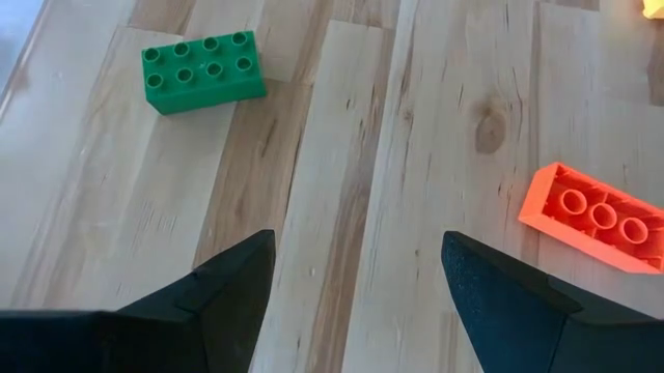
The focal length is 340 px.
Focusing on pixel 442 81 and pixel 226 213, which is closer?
pixel 226 213

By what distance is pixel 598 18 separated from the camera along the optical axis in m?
0.219

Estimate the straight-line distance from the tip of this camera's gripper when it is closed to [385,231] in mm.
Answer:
78

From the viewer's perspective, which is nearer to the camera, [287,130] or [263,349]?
[263,349]

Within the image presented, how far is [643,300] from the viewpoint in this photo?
0.180 meters

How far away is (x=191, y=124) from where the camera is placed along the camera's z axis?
19.7cm

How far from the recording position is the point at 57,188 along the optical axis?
187 millimetres

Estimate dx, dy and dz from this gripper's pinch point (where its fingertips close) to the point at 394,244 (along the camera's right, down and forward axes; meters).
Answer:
(0.023, 0.011, 0.075)

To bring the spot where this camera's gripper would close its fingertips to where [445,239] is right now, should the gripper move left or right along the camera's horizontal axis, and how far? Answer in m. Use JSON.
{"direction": "right", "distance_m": 0.025}

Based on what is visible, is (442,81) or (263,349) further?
(442,81)

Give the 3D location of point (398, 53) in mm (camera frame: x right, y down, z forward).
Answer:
(41, -86, 210)

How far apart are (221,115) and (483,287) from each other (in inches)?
6.67

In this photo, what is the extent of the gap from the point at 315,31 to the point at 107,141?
141 mm

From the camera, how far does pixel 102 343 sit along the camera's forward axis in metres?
0.036

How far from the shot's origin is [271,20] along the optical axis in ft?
0.700

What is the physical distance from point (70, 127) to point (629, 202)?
31.0cm

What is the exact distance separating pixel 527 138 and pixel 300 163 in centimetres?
13.6

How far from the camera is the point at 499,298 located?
0.077m

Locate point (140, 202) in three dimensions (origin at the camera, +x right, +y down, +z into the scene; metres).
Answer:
(-0.108, 0.007, 0.186)

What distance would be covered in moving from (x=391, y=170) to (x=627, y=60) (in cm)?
17.1

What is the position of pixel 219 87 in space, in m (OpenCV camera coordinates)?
(-0.063, -0.056, 0.184)

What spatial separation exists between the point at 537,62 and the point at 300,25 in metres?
0.152

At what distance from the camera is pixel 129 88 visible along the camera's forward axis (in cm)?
20.1

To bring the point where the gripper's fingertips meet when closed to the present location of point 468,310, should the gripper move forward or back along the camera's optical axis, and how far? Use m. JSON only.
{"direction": "back", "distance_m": 0.018}

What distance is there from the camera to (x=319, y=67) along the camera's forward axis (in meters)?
0.207
